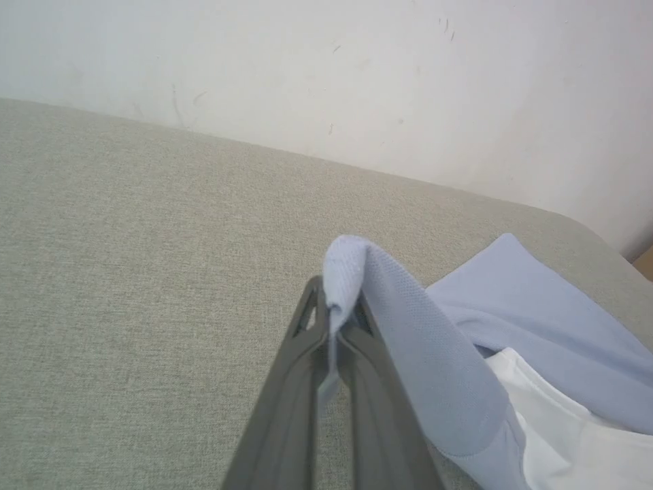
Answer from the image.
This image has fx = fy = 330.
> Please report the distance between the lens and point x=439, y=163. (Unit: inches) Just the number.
27.7
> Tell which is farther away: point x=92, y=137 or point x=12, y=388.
point x=92, y=137
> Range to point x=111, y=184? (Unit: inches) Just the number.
12.0
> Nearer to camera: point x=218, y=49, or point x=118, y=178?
point x=118, y=178
